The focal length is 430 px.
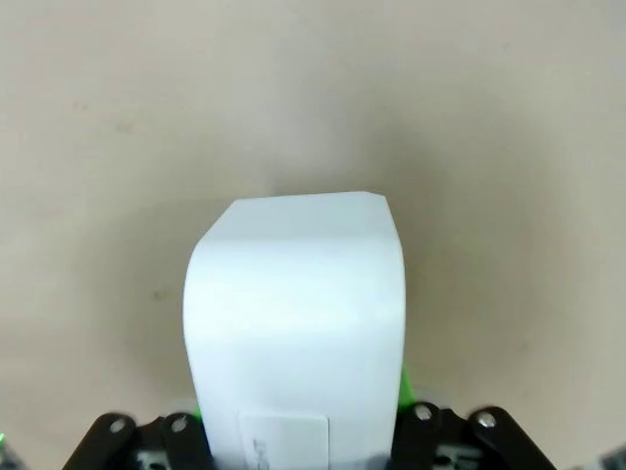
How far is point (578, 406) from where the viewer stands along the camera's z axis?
0.207m

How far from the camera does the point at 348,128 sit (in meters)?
0.166

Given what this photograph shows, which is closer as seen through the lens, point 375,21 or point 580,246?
point 375,21

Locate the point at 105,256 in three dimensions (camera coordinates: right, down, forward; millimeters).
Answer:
(-105, 11, 198)

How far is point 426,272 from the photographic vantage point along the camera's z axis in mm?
186

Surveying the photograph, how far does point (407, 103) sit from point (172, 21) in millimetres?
102

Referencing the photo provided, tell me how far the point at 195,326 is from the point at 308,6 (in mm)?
127

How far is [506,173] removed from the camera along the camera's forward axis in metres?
0.167

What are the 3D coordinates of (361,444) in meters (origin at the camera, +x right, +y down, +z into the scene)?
(0.013, 0.052, 0.096)

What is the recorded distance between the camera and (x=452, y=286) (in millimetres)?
187

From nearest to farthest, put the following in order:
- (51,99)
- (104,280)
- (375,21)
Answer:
(375,21) < (51,99) < (104,280)

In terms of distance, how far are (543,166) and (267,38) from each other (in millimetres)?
127

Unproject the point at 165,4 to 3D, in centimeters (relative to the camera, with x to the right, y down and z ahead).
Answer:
(-6.1, -9.7, 15.2)

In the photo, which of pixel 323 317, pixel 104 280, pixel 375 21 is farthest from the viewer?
pixel 104 280

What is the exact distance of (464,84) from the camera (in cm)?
15.6

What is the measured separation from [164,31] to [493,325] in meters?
0.202

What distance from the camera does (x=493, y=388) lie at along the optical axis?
0.206 meters

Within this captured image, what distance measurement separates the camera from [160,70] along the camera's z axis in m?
0.163

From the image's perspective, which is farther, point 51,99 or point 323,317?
point 51,99

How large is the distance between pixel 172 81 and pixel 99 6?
5.3 centimetres

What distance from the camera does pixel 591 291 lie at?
183mm

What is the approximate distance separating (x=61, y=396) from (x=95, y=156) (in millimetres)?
179

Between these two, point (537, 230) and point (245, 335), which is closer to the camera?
point (245, 335)
